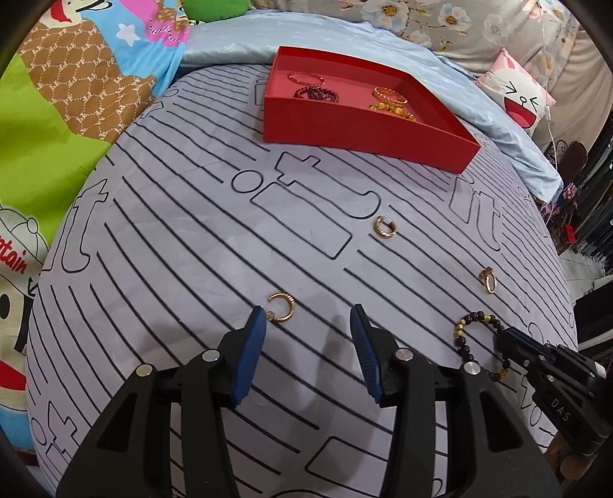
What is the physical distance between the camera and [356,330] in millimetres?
107

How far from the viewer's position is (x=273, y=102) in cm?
16.7

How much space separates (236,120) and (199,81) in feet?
0.536

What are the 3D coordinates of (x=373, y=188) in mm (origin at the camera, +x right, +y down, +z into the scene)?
(59, -53, 196)

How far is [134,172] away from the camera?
0.543 ft

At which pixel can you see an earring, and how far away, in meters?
(282, 308), 0.136 meters

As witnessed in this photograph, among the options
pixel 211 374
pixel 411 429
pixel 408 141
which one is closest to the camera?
pixel 411 429

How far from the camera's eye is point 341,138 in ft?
0.668

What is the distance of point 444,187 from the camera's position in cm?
22.0

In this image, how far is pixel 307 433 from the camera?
3.96 inches

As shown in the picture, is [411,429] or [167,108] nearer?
[411,429]

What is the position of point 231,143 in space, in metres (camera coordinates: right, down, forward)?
(-0.071, -0.099, 0.199)

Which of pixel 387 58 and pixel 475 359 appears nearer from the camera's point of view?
pixel 475 359

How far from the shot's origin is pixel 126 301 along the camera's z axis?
11.7 centimetres

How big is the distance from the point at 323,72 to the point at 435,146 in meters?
0.251

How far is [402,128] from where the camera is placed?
0.189 metres

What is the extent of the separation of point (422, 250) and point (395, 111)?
24.1 cm

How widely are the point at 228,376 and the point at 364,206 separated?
6.19 inches
